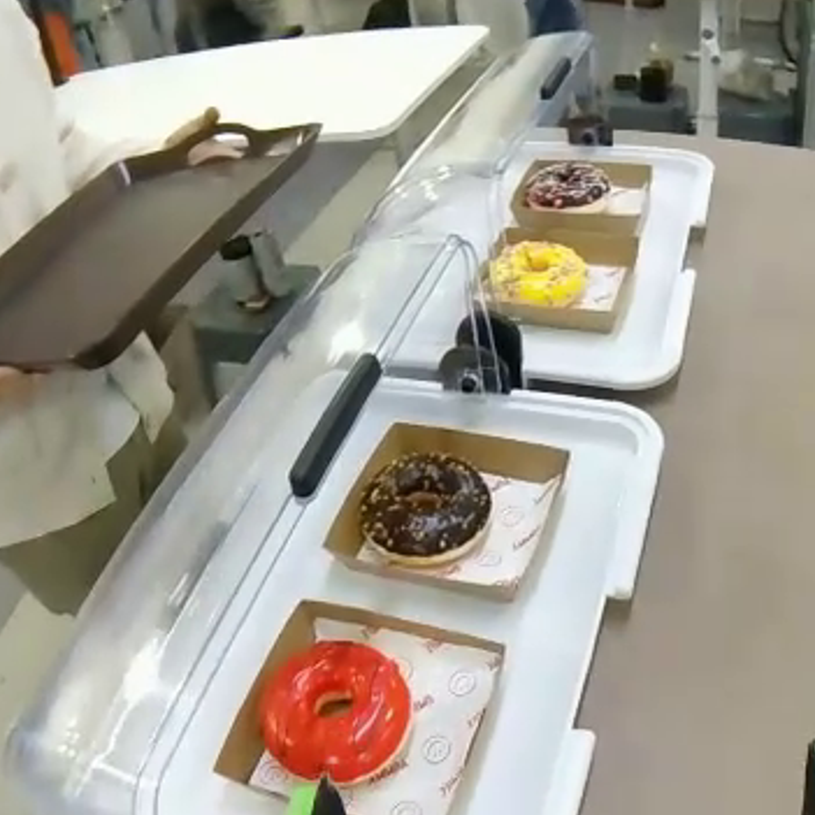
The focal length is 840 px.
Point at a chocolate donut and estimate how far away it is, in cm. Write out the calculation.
Pixel: (426, 505)
Edge pixels: (361, 509), (491, 509)
Apparent size = 491 - 361 = 130 px
Physical size ≈ 9.1 cm
Depth = focal length * physical size / apparent size = 840 * 9.1 / 130 = 58.8 cm
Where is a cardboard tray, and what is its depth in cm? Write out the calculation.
Pixel: (509, 458)
Edge pixels: (351, 486), (548, 528)
Apparent size = sqrt((548 - 351)^2 + (528 - 486)^2) = 201 px
Physical size ≈ 14.3 cm
Depth = focal length * physical size / apparent size = 840 * 14.3 / 201 = 59.8 cm
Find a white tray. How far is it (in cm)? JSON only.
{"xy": [632, 358], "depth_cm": 69.3}
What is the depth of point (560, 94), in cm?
69.3
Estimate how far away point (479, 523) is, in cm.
57.0
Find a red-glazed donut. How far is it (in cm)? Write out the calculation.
Pixel: (349, 744)
Edge pixels: (283, 766), (390, 660)
Apparent size = sqrt((390 - 283)^2 + (766 - 660)^2) = 151 px
Physical size ≈ 9.0 cm
Depth = focal length * physical size / apparent size = 840 * 9.0 / 151 = 50.1 cm
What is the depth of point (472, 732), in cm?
49.3
